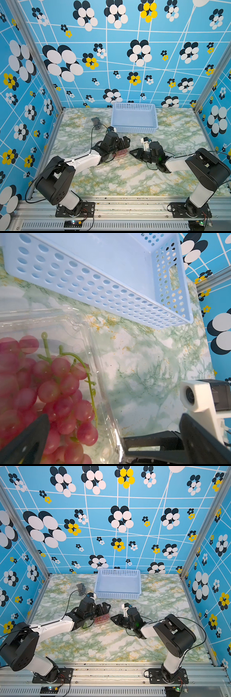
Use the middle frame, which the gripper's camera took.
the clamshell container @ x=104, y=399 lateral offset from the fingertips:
Left by 1.1 cm.
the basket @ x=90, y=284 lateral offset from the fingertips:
Left by 2.8 cm.
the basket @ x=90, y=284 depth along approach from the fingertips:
12.6 cm.
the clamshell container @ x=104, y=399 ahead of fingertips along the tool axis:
9.3 cm.
